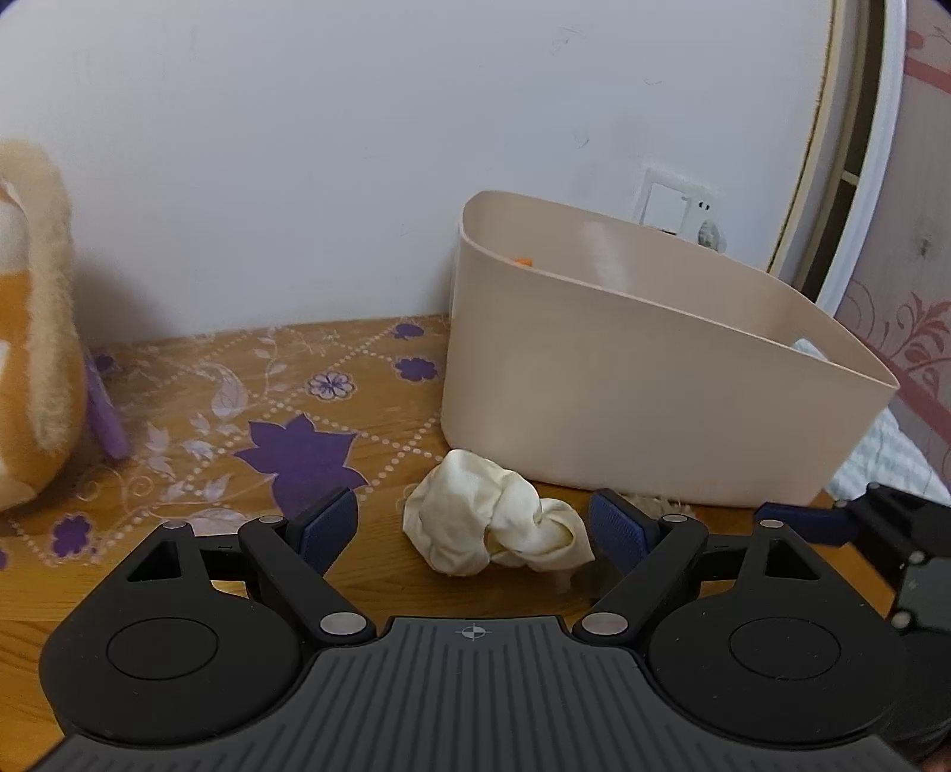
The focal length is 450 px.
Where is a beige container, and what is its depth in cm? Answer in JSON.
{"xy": [632, 363], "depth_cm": 17.5}
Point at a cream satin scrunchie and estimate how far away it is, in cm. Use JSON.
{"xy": [474, 513], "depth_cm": 15.7}
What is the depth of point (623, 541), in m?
0.111
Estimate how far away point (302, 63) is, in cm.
22.2
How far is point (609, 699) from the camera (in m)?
0.044
